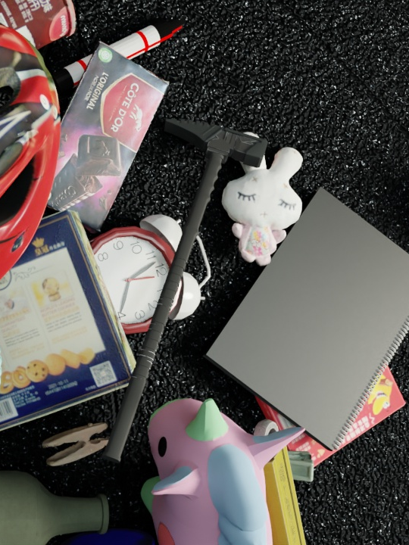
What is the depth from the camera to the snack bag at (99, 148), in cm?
61.3
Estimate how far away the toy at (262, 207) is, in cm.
65.4
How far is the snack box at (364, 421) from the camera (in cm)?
67.0
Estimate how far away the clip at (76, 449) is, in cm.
59.6
